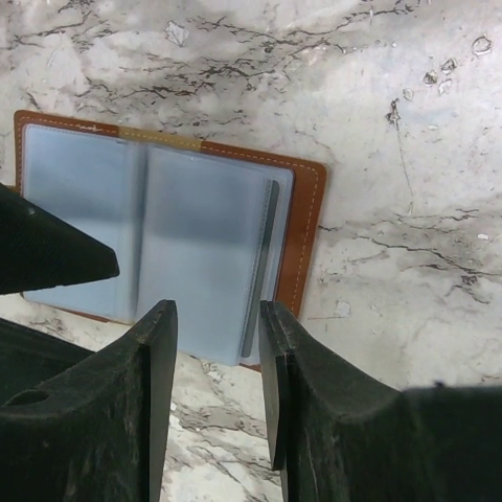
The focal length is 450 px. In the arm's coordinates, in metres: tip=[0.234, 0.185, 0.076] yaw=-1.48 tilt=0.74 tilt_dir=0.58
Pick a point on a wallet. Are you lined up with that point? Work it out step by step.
Wallet: pixel (201, 208)
Spot straight below the gripper: (271, 268)
Offset right in the image ~ -0.031 m
Offset up in the image ~ 0.026 m
Image right, in the arm's axes = (cos(yaw), sin(yaw)) = (cos(-1.48), sin(-1.48)) = (0.091, -0.996)
Image up, in the arm's axes = (-sin(yaw), cos(yaw)) = (0.996, 0.091)
Move = offset right * image right + offset up * image up = -0.031 * (0.091, -0.996) + 0.026 * (0.996, 0.091) = (0.023, 0.033) m
New position = tip + move = (0.234, 0.185) + (0.023, 0.033) = (0.257, 0.218) m
Length of the move = sqrt(0.023**2 + 0.033**2) = 0.040 m
Lined up (within 0.02 m)? 0.040 >= 0.02, so no
